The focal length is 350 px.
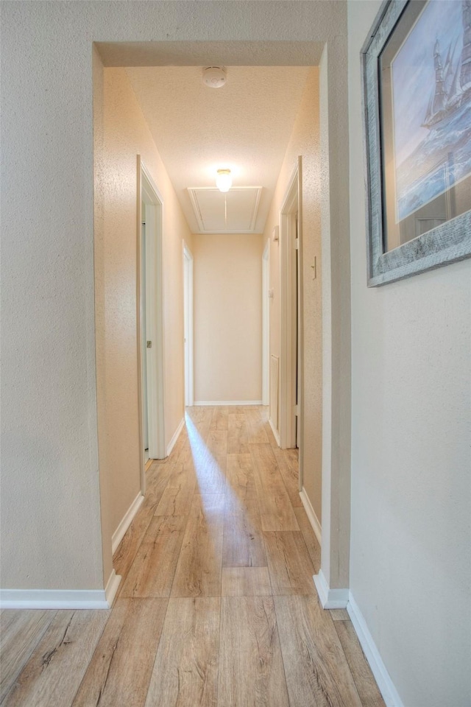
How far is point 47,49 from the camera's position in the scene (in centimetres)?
129

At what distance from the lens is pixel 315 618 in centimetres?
128

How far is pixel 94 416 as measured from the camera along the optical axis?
1.34 metres

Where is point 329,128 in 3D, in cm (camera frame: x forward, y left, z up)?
(129, -35, 83)

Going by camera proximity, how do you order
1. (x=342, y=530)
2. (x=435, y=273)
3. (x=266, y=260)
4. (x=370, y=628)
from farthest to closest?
1. (x=266, y=260)
2. (x=342, y=530)
3. (x=370, y=628)
4. (x=435, y=273)

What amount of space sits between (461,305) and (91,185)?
128cm

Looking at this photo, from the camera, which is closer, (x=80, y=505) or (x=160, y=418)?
(x=80, y=505)

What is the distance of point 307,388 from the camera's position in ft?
6.91

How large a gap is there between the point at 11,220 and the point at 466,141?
4.70 feet

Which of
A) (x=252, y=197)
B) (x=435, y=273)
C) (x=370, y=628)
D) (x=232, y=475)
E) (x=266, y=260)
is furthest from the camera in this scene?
(x=266, y=260)

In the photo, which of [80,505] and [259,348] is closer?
[80,505]

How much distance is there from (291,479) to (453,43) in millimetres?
2373

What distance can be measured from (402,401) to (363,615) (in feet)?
2.67

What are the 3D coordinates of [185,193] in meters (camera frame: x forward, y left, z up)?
(3.49, 0.50, 1.60)

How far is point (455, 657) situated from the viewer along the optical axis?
70 cm

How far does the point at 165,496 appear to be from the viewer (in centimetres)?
226

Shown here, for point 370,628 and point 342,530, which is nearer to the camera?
point 370,628

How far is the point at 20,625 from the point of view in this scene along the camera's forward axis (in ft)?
4.20

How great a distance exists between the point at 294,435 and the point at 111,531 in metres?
1.91

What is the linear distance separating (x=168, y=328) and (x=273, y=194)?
174cm

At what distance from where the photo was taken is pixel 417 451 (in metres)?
0.84

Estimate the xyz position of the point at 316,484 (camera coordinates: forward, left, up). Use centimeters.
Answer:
(185, -43, -70)

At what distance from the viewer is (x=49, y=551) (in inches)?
53.6
